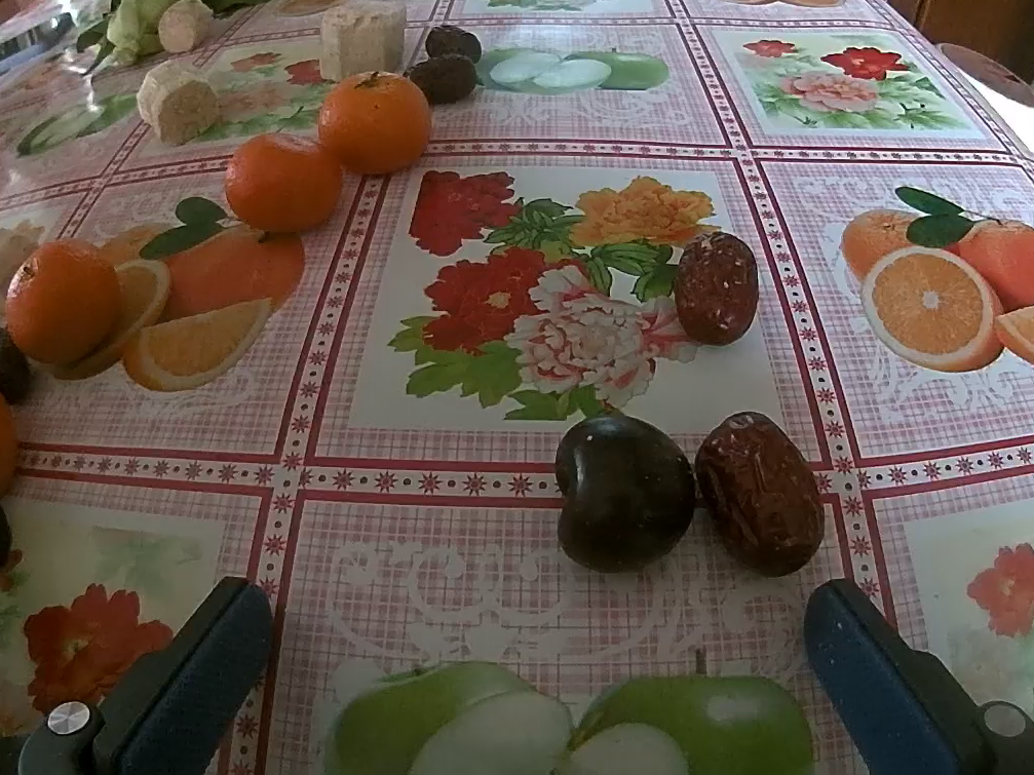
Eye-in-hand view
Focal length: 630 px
Does the dark plum-like fruit near column 626, row 483 fit in 0.01m of space side to side? Reply YES or NO.
NO.

Along the viewing direction, how far away is the dark plum-like fruit near column 626, row 483? In meters, please. Leave out the unit.
0.11

